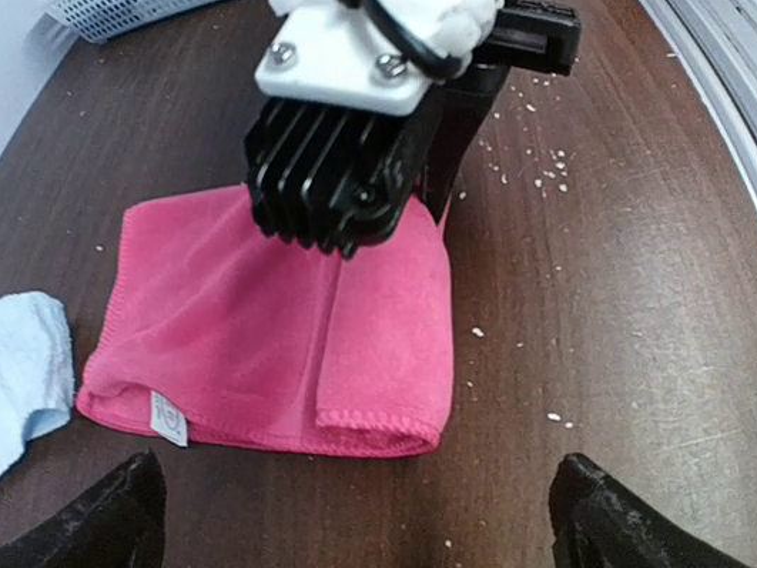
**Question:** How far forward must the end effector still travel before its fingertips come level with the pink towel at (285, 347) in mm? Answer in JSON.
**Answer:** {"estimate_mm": 108}

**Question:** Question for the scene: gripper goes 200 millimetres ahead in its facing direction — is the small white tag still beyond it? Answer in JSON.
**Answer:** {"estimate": false}

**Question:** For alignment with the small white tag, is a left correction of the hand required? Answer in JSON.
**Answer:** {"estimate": true}

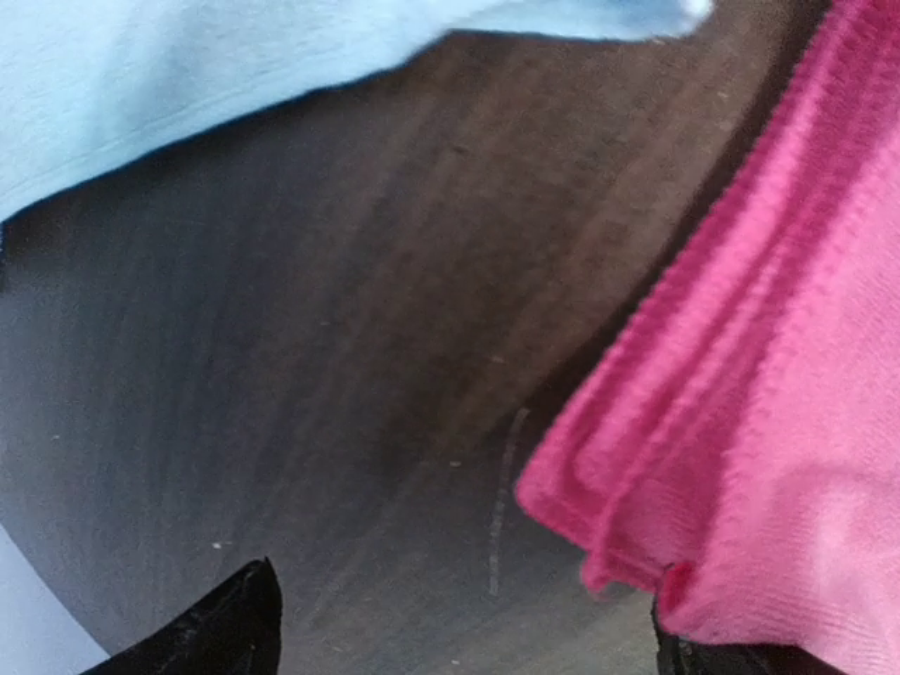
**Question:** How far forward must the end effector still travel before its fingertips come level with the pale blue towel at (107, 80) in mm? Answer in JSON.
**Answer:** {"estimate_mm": 37}

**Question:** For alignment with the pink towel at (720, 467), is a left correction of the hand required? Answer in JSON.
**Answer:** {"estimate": false}

